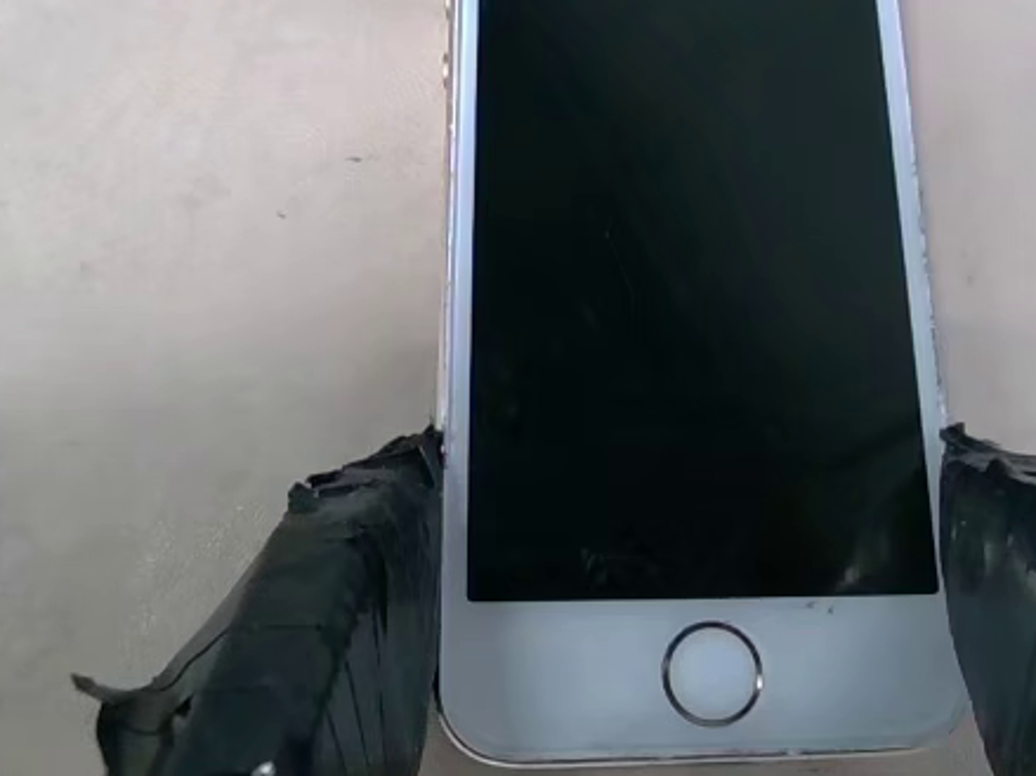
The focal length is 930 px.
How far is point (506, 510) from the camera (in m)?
0.099
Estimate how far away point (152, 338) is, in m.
0.109
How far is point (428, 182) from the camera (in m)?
0.114
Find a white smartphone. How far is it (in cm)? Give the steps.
Location: (690, 397)
Edges: (449, 303), (928, 303)
Size in pixels = 928 - 449 = 479 px
Physical size ≈ 5.5 cm
Depth = focal length * physical size / size in pixels = 930 * 5.5 / 479 = 10.7 cm
